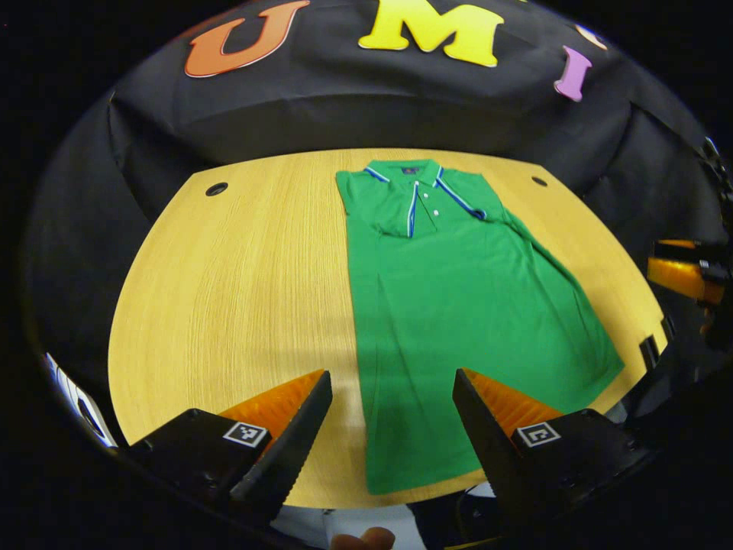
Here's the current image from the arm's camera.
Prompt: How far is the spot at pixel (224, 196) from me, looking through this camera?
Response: The spot at pixel (224, 196) is at a depth of 41.6 centimetres.

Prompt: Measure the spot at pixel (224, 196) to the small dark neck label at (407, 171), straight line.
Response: The distance from the spot at pixel (224, 196) to the small dark neck label at (407, 171) is 38.4 centimetres.

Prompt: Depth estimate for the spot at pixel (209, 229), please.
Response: The spot at pixel (209, 229) is at a depth of 35.0 centimetres.

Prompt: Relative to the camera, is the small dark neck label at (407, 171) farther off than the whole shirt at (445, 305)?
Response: Yes.

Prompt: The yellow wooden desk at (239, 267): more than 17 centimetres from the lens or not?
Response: Yes.

